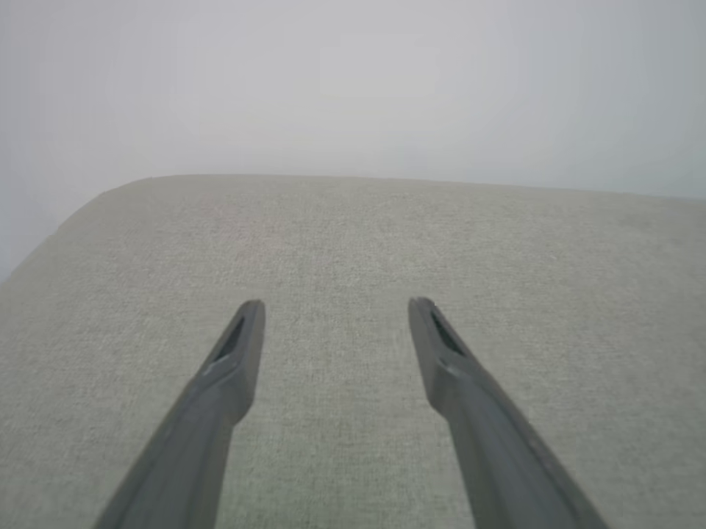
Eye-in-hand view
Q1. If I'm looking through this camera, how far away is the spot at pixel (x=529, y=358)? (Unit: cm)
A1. 21.8 centimeters.

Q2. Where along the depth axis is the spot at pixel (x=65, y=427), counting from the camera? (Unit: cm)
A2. 17.6 centimeters.

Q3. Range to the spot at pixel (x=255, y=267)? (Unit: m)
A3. 0.275 meters.

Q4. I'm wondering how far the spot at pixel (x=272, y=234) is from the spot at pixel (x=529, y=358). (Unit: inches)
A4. 8.5 inches.

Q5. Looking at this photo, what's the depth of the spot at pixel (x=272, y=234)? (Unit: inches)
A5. 12.3 inches.

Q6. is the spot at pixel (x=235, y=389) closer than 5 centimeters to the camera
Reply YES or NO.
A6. NO.

